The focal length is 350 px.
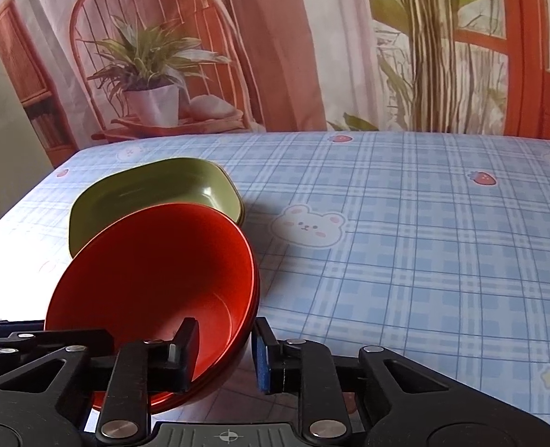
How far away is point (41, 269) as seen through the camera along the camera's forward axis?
1.061ft

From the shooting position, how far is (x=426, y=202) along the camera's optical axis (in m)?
0.316

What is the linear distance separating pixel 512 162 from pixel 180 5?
546mm

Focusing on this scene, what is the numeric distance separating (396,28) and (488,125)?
0.634 ft

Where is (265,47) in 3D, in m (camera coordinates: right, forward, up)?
(-0.009, 0.517, 0.279)

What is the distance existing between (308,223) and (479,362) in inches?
7.55

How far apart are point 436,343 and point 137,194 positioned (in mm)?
285

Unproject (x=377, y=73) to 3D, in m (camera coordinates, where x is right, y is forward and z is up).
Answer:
(0.158, 0.484, 0.223)

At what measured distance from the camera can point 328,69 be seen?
0.508 metres

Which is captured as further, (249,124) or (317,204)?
(249,124)

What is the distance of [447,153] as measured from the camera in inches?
14.86

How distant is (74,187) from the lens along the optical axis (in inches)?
18.28

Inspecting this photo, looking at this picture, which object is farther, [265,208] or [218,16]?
[218,16]

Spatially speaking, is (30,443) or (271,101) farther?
(271,101)

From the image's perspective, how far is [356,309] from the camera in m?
0.242

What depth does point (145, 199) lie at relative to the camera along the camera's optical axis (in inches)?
12.73

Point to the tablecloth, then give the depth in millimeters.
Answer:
(455, 252), 262 millimeters

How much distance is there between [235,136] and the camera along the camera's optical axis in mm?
512
